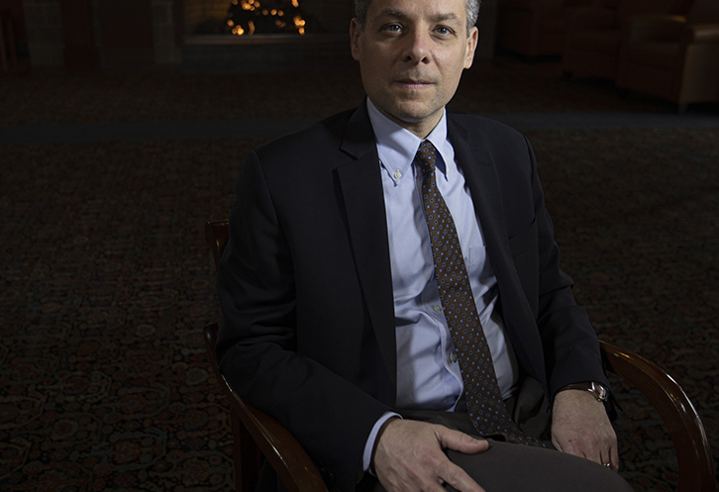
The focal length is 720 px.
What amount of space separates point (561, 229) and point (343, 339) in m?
2.64

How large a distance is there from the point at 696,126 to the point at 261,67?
4.79 m

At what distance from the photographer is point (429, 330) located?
122 cm

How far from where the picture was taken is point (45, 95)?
677 cm

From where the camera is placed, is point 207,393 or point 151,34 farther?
point 151,34

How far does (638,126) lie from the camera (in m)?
5.77

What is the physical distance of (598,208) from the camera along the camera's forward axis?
3880mm

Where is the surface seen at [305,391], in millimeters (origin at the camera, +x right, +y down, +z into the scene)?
(-82, 220, 1090)

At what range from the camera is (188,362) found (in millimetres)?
2368

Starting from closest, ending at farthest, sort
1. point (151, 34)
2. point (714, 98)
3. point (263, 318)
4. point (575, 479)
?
point (575, 479), point (263, 318), point (714, 98), point (151, 34)

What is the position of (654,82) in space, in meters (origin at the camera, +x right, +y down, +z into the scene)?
(2.62, -1.46, 6.46)

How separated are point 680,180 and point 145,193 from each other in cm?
315

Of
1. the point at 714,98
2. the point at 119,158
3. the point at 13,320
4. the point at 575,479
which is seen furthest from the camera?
the point at 714,98

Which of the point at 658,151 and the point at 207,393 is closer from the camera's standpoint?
the point at 207,393

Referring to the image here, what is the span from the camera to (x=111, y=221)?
3.60 metres

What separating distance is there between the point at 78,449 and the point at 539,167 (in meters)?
3.41

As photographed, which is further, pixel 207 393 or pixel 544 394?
pixel 207 393

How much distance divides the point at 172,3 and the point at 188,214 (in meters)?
5.27

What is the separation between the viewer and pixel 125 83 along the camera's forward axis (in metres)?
7.46

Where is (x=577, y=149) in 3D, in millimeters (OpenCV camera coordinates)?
(1515, -668, 5033)

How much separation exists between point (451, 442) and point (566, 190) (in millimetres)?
3365

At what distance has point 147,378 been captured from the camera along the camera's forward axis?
2.27 metres

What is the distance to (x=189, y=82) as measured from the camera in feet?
25.0
